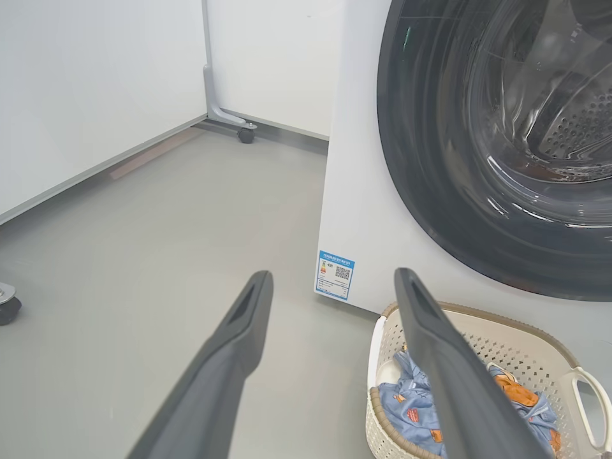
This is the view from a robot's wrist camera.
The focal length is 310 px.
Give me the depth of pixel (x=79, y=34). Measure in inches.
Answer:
Roughly 26 inches
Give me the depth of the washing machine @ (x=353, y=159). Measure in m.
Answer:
Roughly 0.38 metres
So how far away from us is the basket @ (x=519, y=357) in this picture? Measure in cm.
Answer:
Roughly 45 centimetres
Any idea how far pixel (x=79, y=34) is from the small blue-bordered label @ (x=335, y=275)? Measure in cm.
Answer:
Roughly 74 centimetres
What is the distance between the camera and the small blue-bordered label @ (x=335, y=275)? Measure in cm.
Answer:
Roughly 53 centimetres
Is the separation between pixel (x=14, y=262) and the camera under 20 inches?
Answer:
No
